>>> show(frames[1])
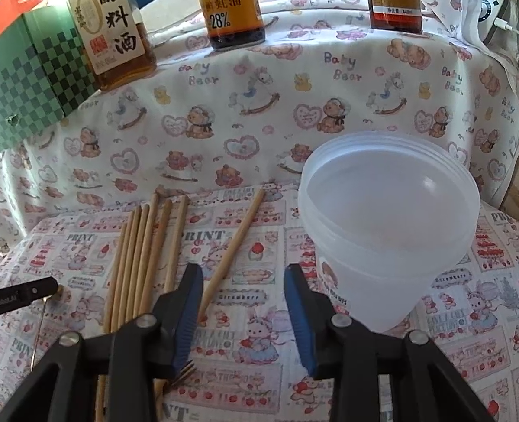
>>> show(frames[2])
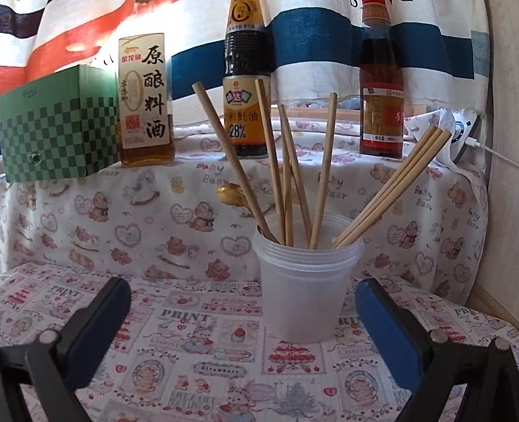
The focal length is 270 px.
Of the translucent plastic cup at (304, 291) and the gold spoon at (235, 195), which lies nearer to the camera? the translucent plastic cup
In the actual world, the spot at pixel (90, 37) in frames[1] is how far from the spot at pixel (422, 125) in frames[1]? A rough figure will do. 36 cm
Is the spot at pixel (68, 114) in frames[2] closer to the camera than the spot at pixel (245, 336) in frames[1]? no
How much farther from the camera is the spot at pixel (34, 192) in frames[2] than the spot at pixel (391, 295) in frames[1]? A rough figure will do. 16 cm
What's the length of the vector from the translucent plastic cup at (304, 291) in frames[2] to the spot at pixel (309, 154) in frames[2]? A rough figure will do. 18 cm
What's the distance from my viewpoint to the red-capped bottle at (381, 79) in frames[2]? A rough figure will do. 28 cm
